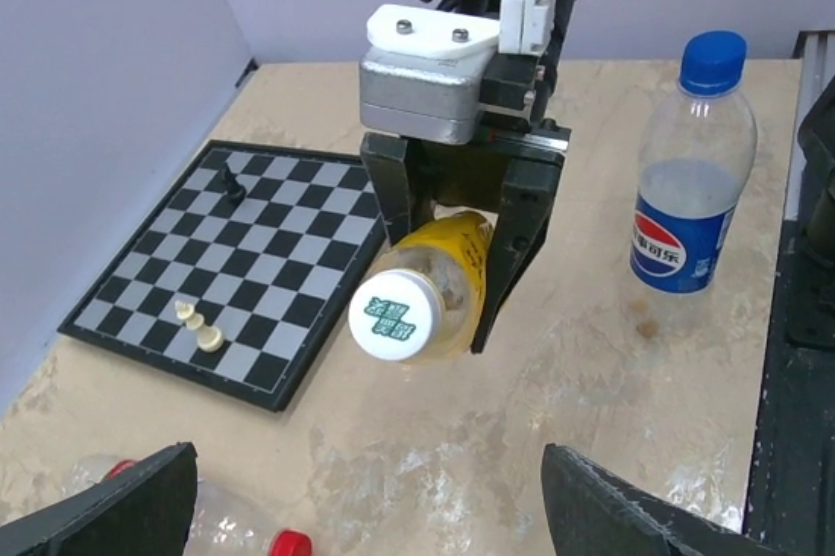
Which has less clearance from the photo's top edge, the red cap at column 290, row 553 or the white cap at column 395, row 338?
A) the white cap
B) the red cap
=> A
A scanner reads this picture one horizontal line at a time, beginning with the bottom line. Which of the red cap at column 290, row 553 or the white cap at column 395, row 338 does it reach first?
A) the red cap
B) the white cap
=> A
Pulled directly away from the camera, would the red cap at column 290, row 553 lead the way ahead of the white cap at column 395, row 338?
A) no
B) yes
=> B
